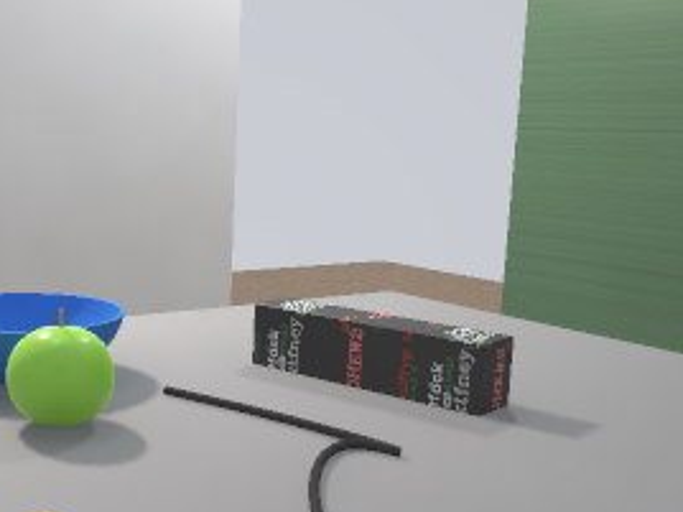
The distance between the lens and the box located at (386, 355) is 654 mm.
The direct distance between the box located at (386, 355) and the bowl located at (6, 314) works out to 282 mm.
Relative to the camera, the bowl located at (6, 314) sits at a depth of 705 mm.
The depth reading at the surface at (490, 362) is 621 mm.
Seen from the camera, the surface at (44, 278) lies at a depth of 1147 mm.
